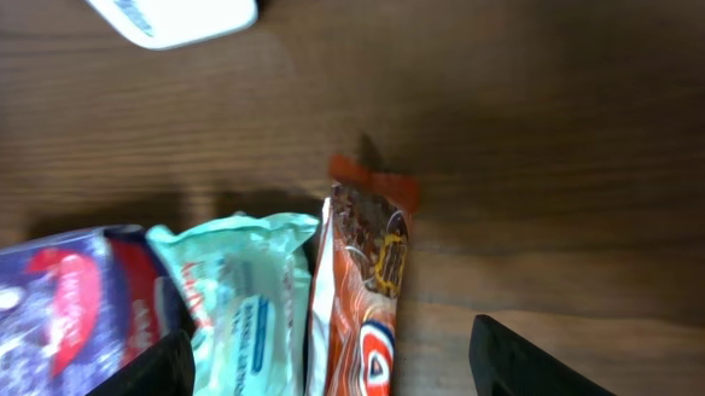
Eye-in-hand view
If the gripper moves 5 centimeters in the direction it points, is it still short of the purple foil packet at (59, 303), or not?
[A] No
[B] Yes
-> B
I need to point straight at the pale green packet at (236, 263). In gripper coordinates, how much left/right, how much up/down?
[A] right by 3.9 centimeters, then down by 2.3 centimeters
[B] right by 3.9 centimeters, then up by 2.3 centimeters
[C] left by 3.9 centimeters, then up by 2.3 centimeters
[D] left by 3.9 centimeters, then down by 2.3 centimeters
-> D
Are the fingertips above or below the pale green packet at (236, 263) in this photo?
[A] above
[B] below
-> B
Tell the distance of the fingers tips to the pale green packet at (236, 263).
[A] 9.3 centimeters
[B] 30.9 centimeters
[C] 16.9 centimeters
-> A
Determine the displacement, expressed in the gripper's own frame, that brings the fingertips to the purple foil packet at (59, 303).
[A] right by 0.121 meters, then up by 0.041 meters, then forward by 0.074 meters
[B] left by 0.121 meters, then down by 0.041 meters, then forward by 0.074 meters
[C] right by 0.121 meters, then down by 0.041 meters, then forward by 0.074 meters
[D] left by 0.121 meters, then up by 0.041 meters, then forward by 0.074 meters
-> B
